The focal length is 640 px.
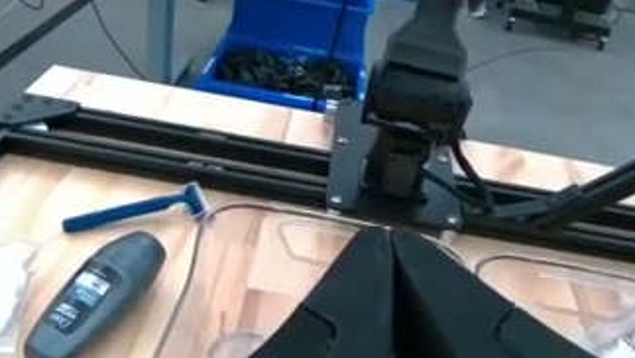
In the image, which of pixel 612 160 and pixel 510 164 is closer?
pixel 510 164

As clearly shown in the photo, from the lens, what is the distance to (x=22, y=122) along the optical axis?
0.606m

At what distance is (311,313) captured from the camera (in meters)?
0.074

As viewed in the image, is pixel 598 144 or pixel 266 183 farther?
pixel 598 144

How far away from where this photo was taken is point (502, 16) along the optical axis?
12.593 feet

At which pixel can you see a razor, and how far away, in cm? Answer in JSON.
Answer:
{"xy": [136, 207], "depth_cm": 54.2}

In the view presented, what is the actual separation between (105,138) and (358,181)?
0.255 m

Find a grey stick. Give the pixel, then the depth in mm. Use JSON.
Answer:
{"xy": [97, 298], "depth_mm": 427}

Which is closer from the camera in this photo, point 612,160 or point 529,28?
point 612,160

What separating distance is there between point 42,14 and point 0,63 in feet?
1.653

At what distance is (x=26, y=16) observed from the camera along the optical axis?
282.1 centimetres

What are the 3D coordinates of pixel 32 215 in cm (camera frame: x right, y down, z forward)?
(-23.5, 3.0, 53.0)

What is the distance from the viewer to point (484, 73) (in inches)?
121.62

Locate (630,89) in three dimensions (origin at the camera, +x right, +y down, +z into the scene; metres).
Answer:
(1.635, -0.468, 3.260)

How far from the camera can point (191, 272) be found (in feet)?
1.655

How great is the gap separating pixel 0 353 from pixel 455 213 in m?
0.383

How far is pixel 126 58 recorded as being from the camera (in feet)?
8.661

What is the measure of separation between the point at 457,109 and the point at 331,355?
1.580 feet

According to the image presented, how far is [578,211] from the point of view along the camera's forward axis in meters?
0.580
